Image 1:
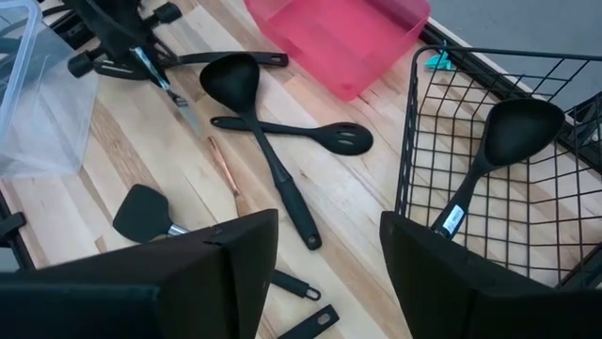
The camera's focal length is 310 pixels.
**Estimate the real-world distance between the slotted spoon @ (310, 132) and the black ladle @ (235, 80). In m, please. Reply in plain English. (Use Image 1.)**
Straight-line distance, the slotted spoon @ (310, 132) to the black ladle @ (235, 80): 0.148 meters.

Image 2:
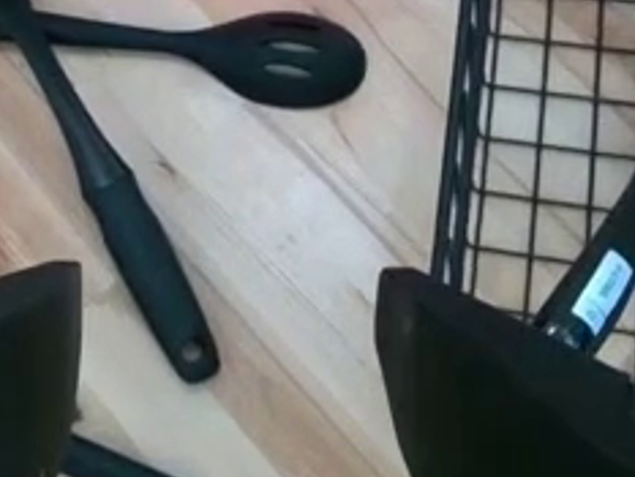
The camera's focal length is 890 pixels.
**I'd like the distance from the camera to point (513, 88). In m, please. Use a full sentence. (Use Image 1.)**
The distance between the lens and point (513, 88) is 0.436 meters.

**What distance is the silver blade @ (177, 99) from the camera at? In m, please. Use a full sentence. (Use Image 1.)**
From where the picture was taken, the silver blade @ (177, 99) is about 0.533 meters away.

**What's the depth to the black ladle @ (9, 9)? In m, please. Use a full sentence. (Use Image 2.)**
The photo places the black ladle @ (9, 9) at a depth of 0.457 meters.

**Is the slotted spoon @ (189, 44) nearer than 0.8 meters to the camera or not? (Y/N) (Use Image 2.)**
Y

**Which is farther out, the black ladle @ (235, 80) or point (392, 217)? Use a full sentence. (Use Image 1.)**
Of the black ladle @ (235, 80) and point (392, 217), the one with the larger depth is the black ladle @ (235, 80).

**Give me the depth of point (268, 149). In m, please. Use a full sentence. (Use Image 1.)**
Point (268, 149) lies at roughly 0.464 meters from the camera.

